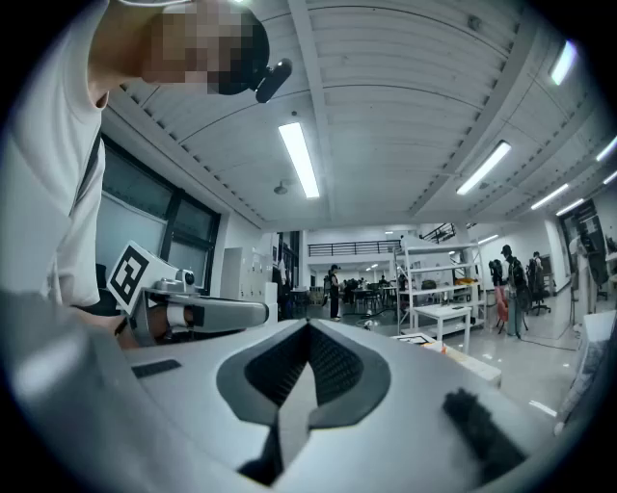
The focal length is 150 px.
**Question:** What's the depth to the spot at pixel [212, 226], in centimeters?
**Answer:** 238.1 cm.

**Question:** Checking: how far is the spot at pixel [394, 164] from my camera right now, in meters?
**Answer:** 1.810 m.

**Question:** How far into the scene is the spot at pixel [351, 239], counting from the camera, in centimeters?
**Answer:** 503.3 cm.

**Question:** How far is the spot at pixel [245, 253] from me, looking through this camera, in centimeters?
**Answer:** 226.8 cm.

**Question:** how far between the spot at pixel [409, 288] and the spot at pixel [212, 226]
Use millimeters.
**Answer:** 3766 mm.

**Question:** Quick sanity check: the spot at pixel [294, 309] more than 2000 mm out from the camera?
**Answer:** Yep.

